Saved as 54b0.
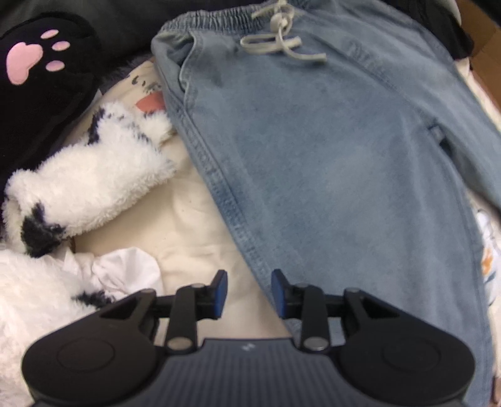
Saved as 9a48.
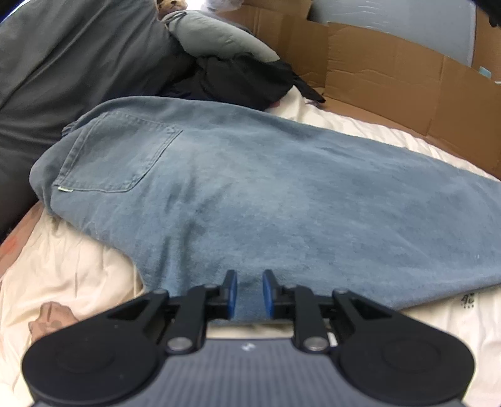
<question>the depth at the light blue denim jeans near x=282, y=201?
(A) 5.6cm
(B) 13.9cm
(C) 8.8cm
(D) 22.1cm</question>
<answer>D</answer>
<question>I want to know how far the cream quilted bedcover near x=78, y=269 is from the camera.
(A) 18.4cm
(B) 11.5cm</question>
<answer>A</answer>
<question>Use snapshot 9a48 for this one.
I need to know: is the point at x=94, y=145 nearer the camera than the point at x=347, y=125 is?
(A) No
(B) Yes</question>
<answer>B</answer>
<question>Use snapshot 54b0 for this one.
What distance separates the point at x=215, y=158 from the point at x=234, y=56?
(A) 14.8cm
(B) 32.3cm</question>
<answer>A</answer>
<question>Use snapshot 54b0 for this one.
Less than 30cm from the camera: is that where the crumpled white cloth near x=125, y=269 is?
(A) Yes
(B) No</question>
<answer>A</answer>
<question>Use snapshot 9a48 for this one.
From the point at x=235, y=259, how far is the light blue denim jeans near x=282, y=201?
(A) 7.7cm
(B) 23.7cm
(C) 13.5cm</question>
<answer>A</answer>
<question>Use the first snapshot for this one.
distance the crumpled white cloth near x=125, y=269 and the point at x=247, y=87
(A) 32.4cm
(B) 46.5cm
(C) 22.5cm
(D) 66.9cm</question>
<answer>C</answer>
